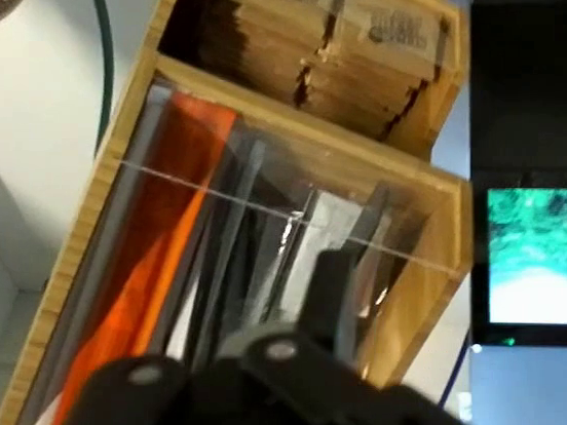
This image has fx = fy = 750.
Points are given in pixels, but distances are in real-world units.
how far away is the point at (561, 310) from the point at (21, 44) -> About 22.2 inches.
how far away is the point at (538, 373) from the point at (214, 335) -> About 7.2 inches.
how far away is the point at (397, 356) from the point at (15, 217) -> About 29.0 inches.
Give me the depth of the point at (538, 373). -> That's 16.3 inches.
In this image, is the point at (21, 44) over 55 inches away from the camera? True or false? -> false
